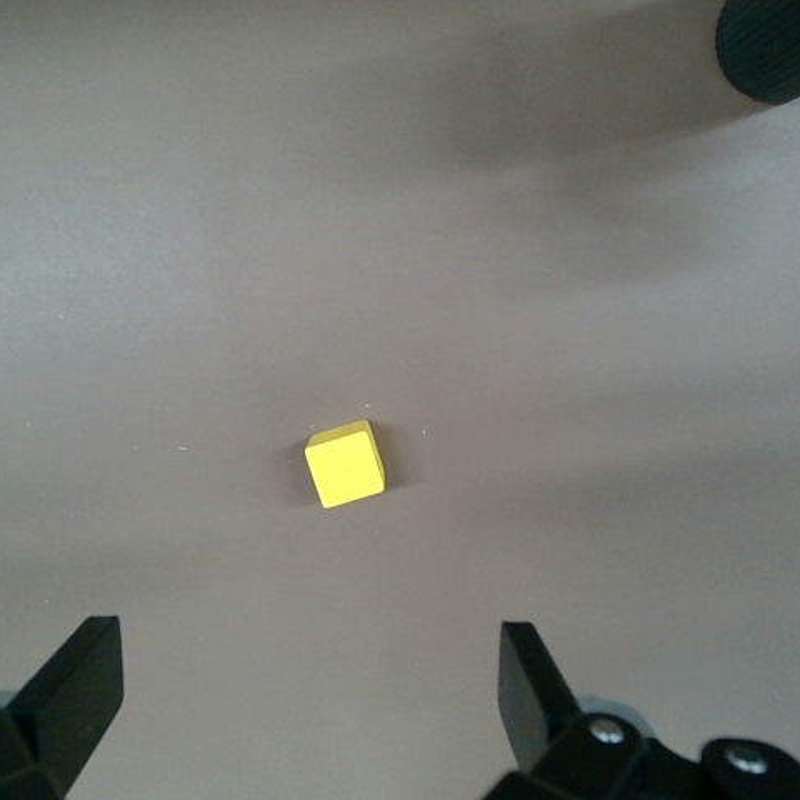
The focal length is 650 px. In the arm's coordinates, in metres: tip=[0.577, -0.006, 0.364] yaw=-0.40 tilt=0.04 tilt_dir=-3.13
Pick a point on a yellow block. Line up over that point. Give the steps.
Yellow block: at (345, 465)
Going straight down, the gripper lands at: (360, 415)
Error right in the image: about -0.009 m
Error up in the image: about -0.029 m
Image right, in the arm's axes = (cos(yaw), sin(yaw)) = (cos(-0.40), sin(-0.40)) = (0.921, -0.389)
Image up, in the arm's axes = (-sin(yaw), cos(yaw)) = (0.389, 0.921)
Move = error right * image right + error up * image up = -0.009 * (0.921, -0.389) + (-0.029) * (0.389, 0.921) = (-0.020, -0.023) m
Goal = tip + move = (0.577, -0.006) + (-0.020, -0.023) = (0.557, -0.029) m
Distance to move = sqrt((-0.020)^2 + (-0.023)^2) = 0.030 m
Lined up before the move (within 0.02 m)? 0.030 >= 0.02, so no
